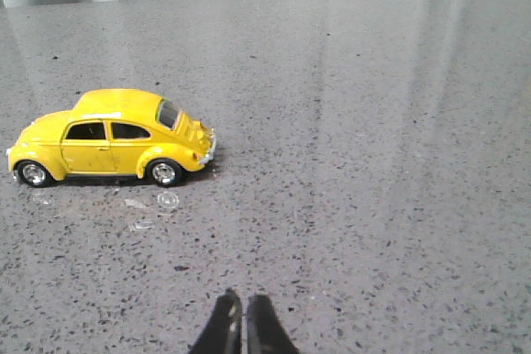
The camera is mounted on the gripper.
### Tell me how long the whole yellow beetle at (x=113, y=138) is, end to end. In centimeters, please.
10.6 centimeters

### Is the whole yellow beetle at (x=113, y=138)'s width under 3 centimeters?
no

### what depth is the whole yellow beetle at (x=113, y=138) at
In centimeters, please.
22.8 centimeters

